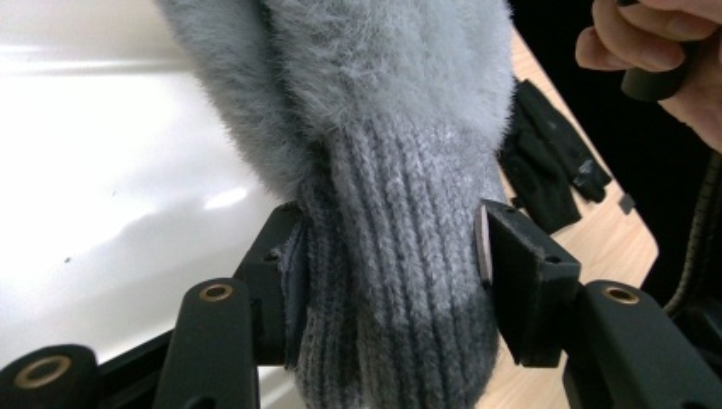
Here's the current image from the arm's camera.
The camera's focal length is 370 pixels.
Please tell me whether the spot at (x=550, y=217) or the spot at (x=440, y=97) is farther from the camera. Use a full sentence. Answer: Of the spot at (x=550, y=217) and the spot at (x=440, y=97), the one with the larger depth is the spot at (x=550, y=217).
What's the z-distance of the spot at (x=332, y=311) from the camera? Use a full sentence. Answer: The z-distance from the camera to the spot at (x=332, y=311) is 8.4 cm.
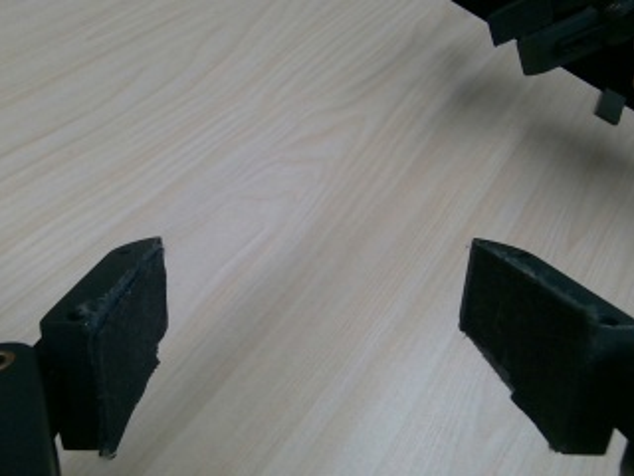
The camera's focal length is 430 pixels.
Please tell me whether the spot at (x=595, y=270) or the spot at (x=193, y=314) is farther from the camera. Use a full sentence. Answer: Of the spot at (x=595, y=270) and the spot at (x=193, y=314), the one with the larger depth is the spot at (x=595, y=270).
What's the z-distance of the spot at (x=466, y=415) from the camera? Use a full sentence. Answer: The z-distance from the camera to the spot at (x=466, y=415) is 23.1 cm.
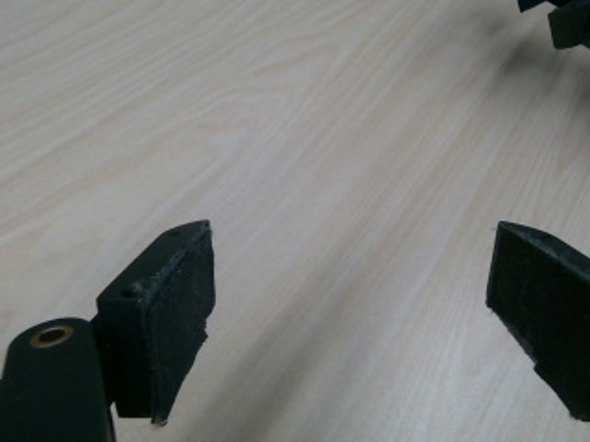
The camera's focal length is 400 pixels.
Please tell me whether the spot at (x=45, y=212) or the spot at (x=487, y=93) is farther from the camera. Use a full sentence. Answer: Of the spot at (x=45, y=212) and the spot at (x=487, y=93), the one with the larger depth is the spot at (x=487, y=93).
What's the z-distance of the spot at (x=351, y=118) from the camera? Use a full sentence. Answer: The z-distance from the camera to the spot at (x=351, y=118) is 24.3 cm.
